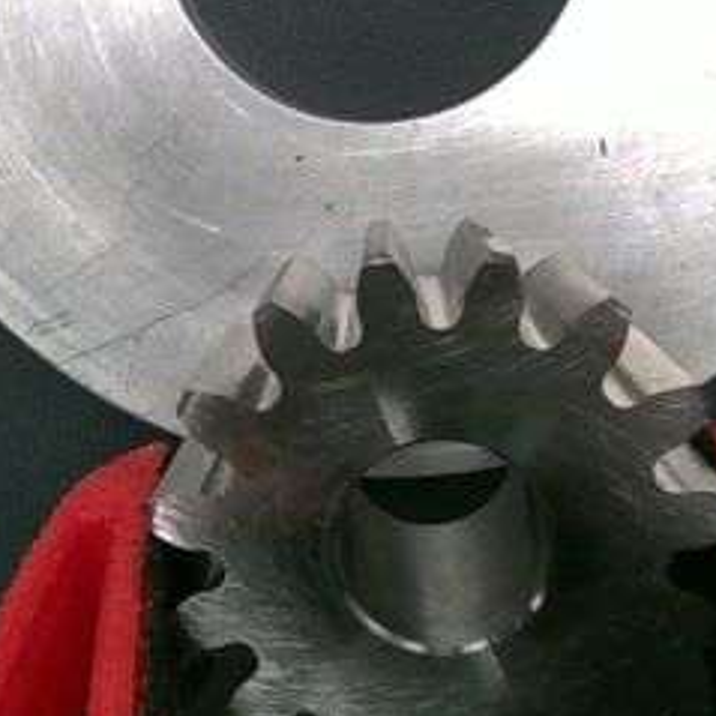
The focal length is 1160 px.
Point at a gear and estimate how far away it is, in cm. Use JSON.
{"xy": [450, 534], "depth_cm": 9.1}
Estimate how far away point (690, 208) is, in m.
0.135
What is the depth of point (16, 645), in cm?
7.0
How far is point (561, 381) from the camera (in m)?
0.078
